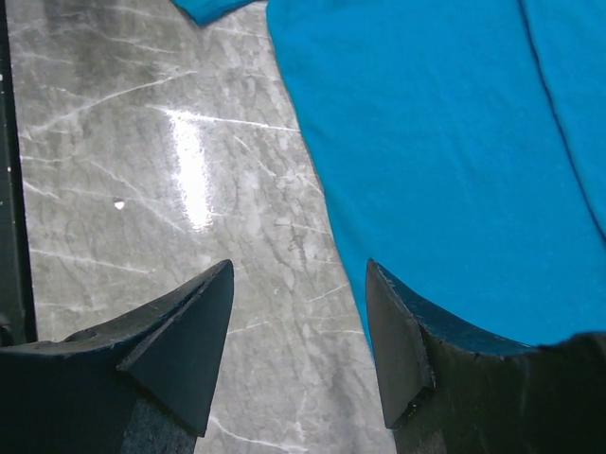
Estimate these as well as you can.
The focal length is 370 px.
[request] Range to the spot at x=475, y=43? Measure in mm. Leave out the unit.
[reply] 299
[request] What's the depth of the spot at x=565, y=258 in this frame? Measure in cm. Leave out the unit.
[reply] 27.4
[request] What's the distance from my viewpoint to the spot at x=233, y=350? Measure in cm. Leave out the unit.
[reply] 26.7
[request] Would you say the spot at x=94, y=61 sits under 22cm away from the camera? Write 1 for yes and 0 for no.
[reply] 0
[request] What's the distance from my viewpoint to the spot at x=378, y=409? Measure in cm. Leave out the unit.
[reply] 26.0
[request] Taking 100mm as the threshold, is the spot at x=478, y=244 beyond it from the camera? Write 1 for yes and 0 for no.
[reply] 1
